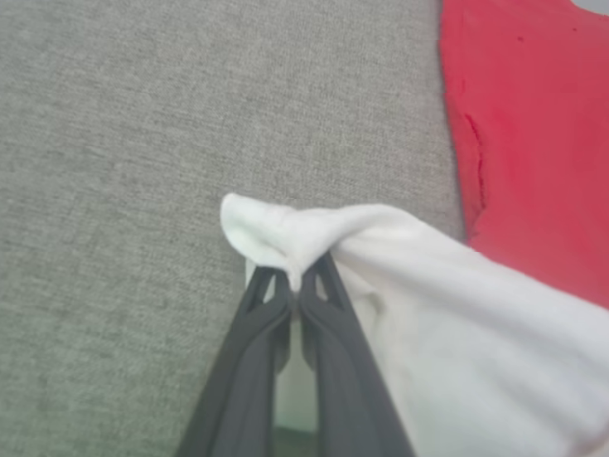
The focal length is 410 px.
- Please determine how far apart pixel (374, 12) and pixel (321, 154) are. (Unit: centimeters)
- 11.1 centimeters
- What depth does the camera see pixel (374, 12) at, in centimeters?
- 20.7 centimeters
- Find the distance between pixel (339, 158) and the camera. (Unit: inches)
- 5.7 inches
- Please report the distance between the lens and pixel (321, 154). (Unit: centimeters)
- 14.4 centimeters
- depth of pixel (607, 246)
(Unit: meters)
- 0.160 meters
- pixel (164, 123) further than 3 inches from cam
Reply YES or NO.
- YES
